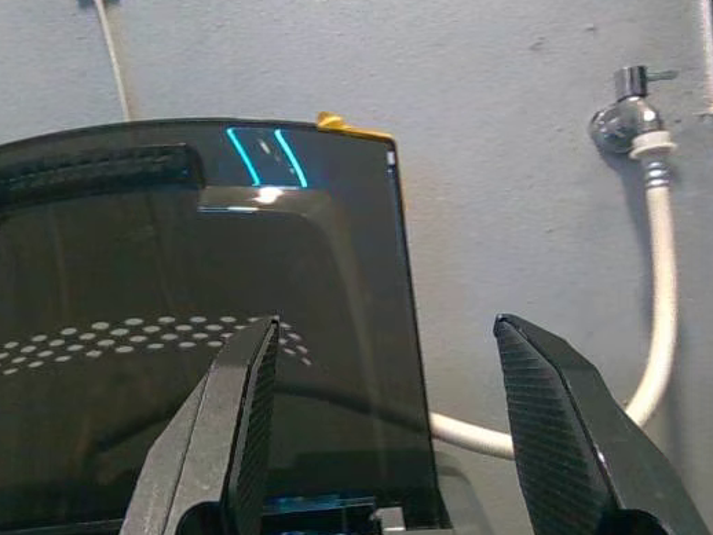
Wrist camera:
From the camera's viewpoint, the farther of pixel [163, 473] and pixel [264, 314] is pixel [264, 314].
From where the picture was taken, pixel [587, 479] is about 75 millimetres away.
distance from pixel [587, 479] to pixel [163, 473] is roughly 56 millimetres
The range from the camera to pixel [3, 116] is 552 millimetres.
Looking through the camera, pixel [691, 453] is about 585 millimetres away.
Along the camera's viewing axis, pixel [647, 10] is 582 millimetres out.
